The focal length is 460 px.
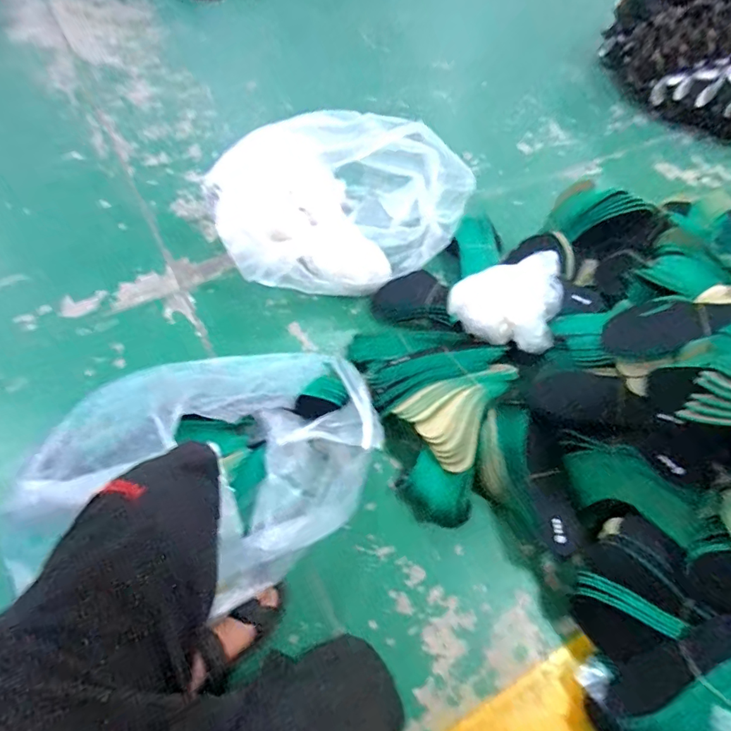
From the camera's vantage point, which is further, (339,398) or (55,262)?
(55,262)

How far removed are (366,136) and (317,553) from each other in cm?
89.0

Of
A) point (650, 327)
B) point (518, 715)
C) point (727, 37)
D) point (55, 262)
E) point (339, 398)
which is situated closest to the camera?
point (518, 715)

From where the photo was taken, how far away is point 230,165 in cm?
116.0

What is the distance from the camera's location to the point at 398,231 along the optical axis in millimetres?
1204

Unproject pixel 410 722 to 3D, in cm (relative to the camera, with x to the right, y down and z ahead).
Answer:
(6.5, 52.4, 68.2)

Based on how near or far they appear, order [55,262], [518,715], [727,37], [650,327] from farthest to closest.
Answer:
[727,37] → [55,262] → [650,327] → [518,715]

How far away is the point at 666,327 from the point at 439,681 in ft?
2.172

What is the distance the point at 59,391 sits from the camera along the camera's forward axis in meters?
0.972

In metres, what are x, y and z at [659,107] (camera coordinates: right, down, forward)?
(1.046, -0.920, 1.653)

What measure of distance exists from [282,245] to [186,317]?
0.281m

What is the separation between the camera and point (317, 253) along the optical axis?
3.586ft

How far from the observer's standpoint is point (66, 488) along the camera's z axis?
640mm

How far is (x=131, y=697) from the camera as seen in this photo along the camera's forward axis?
0.386m

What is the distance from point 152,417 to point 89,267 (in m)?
0.893

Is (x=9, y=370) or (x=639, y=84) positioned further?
(x=639, y=84)

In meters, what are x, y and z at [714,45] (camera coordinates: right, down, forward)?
(1.161, -1.064, 1.543)

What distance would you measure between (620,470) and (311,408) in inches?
21.84

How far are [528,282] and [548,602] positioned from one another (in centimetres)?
57.7

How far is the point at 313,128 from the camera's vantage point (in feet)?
3.608

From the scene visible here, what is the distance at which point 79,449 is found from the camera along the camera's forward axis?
0.689m

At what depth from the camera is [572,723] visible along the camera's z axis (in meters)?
0.682

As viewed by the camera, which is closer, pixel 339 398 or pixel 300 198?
pixel 339 398
